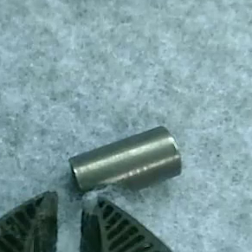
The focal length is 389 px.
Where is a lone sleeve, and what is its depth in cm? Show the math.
Pixel: (126, 159)
Opposite edges: (76, 183), (177, 147)
Apparent size = sqrt((177 - 76)^2 + (183 - 147)^2) = 107 px
Physical size: about 3.5 cm
Depth = focal length * physical size / apparent size = 389 * 3.5 / 107 = 12.7 cm
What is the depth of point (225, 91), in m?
0.144
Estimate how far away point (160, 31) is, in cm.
14.6
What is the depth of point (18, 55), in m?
0.141
